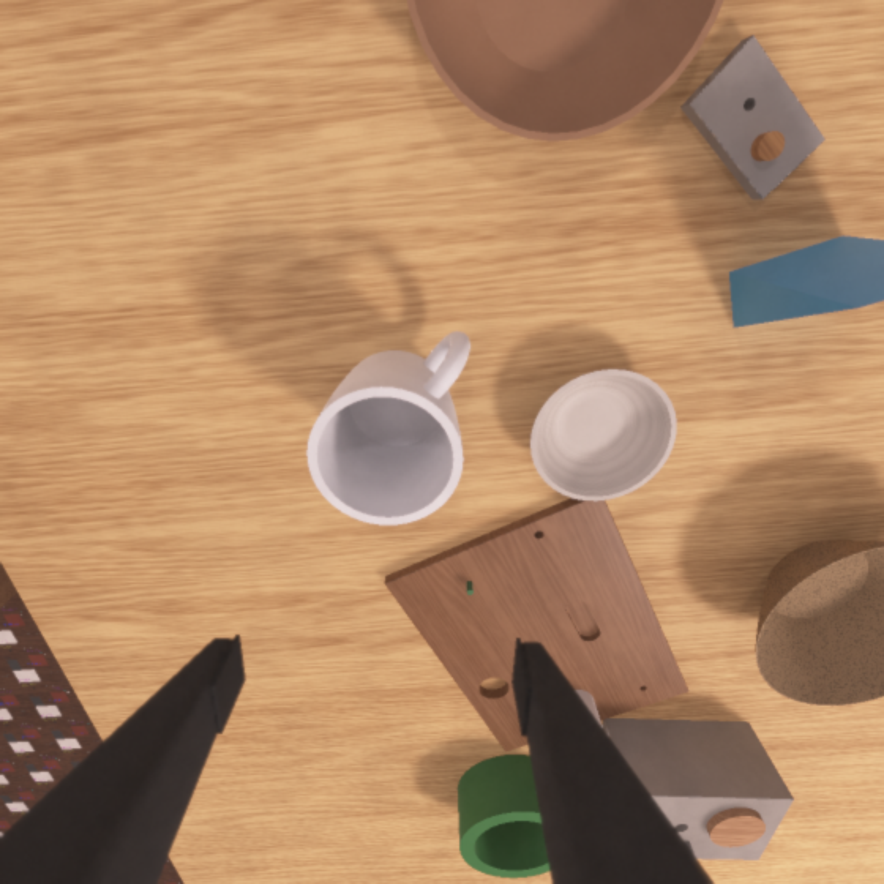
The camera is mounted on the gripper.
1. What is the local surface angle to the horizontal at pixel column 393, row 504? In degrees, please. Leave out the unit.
89
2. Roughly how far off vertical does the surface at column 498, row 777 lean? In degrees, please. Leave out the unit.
0
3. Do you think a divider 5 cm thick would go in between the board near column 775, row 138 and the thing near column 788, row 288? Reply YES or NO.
NO
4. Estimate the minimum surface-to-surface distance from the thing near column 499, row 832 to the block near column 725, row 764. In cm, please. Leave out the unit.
2
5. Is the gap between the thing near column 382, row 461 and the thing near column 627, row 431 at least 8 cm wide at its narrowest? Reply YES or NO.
NO
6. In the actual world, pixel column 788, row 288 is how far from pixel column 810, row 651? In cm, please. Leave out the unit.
29
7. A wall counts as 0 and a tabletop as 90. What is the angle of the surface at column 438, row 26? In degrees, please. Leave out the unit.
36
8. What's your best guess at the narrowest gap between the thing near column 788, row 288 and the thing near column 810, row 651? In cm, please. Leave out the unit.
15
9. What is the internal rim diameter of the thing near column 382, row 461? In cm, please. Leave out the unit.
7
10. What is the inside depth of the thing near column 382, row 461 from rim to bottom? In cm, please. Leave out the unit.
7
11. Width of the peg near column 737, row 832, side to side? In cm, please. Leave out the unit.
4
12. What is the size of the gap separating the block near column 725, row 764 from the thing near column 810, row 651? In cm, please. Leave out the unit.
9
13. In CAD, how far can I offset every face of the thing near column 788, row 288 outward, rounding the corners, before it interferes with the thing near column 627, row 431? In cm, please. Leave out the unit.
6
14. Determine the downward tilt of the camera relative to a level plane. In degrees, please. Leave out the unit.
64
